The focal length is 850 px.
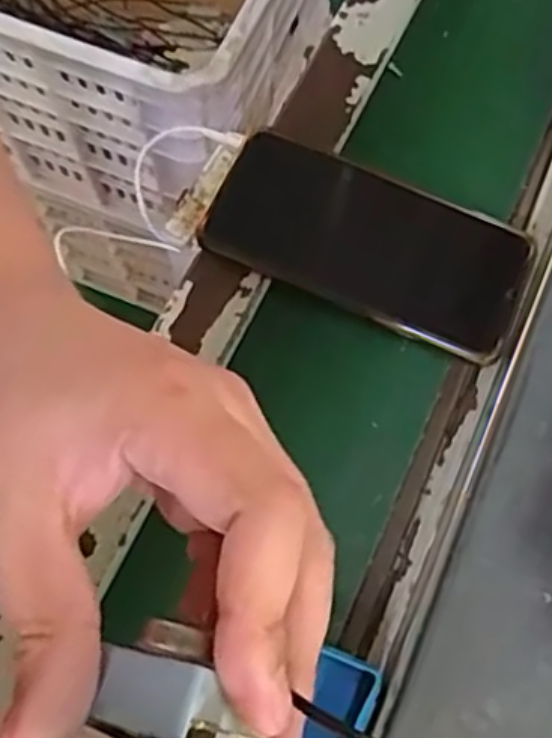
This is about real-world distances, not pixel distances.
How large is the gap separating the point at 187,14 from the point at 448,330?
0.600 meters

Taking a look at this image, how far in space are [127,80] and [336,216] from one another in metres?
0.282

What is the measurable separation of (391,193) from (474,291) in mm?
67

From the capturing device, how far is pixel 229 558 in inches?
7.48

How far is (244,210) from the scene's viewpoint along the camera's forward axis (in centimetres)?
42.2

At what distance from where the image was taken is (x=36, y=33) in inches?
24.09

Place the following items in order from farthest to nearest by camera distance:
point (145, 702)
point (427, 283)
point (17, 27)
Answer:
point (17, 27) → point (427, 283) → point (145, 702)

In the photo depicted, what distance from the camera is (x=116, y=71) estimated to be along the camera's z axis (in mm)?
615

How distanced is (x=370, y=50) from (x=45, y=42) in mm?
275

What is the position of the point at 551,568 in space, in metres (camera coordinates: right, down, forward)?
(0.119, 0.084, 0.370)

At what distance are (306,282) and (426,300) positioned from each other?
0.199ft

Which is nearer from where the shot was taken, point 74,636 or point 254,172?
point 74,636

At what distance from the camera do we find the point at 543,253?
0.436 m

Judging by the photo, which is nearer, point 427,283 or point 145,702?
point 145,702

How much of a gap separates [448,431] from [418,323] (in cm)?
5.4

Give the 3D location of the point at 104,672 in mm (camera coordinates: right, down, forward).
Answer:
(-37, 65, 204)

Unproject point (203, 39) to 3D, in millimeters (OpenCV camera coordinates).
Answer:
(-74, -333, 830)

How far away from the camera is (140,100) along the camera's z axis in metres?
0.639

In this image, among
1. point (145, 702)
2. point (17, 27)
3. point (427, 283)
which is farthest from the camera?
point (17, 27)

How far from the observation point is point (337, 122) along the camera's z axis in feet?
1.496

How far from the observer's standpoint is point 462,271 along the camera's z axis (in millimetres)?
419

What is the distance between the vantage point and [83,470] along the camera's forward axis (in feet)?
0.693
